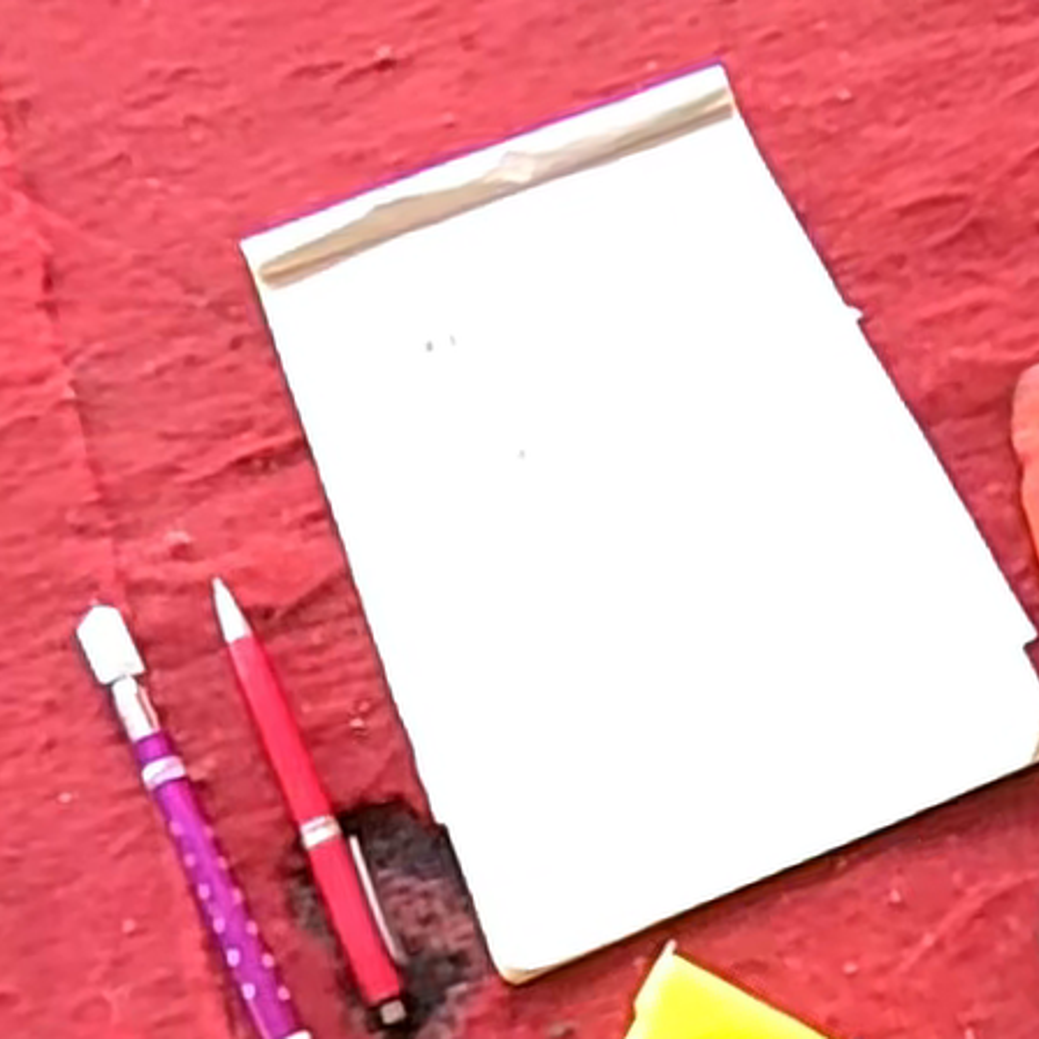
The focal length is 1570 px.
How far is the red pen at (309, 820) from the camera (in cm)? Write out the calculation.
Edge pixels: (222, 580), (395, 1026)
Actual size parallel to the image plane: about 14.1 cm
Size in pixels = sqrt((395 - 222)^2 + (1026 - 580)^2) = 478 px
Distance from the camera = focal length * actual size / size in pixels = 1570 * 14.1 / 478 = 46.3 cm
